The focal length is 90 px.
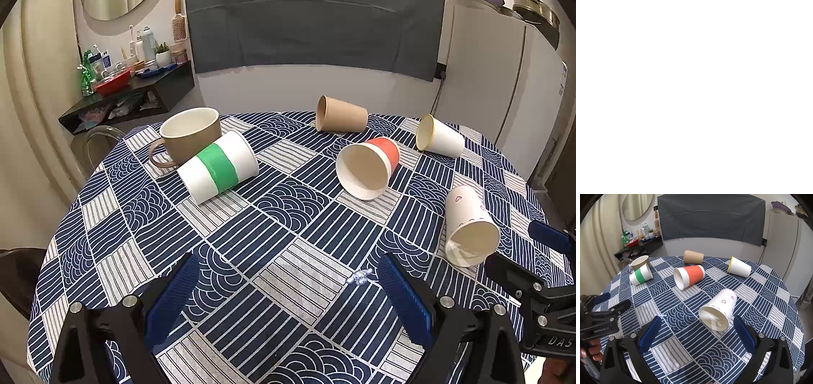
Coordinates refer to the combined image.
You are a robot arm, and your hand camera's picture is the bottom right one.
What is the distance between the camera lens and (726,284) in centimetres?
31.5

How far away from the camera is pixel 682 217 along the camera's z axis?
0.70 meters

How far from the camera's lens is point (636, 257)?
31.75 inches

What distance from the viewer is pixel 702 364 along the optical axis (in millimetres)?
144

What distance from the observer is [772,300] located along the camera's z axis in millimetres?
244

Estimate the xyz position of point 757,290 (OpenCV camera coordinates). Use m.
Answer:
(0.237, -0.004, 0.288)

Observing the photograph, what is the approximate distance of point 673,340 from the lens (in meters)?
0.18

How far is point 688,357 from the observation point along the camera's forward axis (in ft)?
0.51

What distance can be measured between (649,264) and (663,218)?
2.546 feet

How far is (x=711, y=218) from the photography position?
2.181 feet

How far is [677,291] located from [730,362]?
10.24 inches

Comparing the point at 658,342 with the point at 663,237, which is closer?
the point at 658,342

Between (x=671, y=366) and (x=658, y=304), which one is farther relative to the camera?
(x=658, y=304)

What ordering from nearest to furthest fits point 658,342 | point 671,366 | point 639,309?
1. point 671,366
2. point 658,342
3. point 639,309

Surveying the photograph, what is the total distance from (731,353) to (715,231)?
3.212 feet

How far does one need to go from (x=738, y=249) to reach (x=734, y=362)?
1030 mm

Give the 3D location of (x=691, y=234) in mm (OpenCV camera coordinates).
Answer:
(-52, -615, 836)
